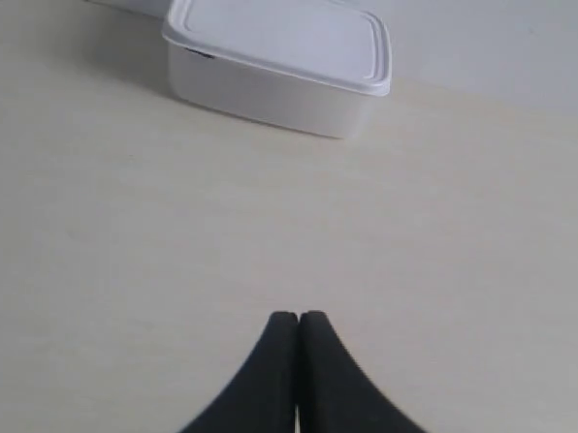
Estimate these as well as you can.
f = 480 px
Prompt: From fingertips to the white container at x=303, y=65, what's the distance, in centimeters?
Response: 30.3 centimeters.

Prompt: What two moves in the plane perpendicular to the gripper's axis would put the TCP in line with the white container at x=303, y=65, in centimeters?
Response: 0.9 centimeters to the right, 5.1 centimeters up.

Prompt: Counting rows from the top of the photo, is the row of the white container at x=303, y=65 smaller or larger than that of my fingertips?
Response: Smaller.

